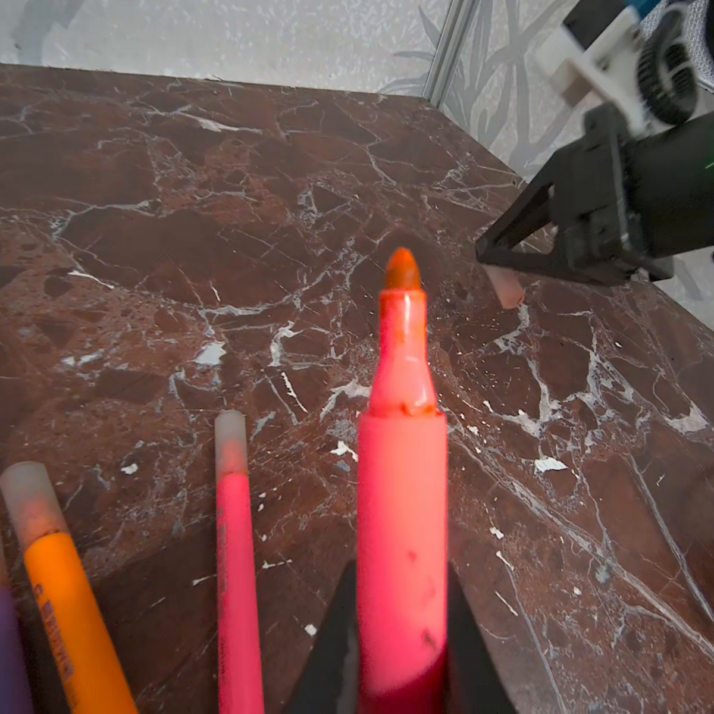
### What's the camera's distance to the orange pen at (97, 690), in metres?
From the lens, the orange pen at (97, 690) is about 0.140 metres away.

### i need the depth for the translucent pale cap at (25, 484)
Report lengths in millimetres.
The camera is separated from the translucent pale cap at (25, 484) by 169 millimetres.

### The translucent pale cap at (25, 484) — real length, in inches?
End to end, the translucent pale cap at (25, 484) spans about 1.3 inches.

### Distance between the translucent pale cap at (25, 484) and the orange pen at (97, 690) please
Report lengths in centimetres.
The distance from the translucent pale cap at (25, 484) to the orange pen at (97, 690) is 8.4 centimetres.

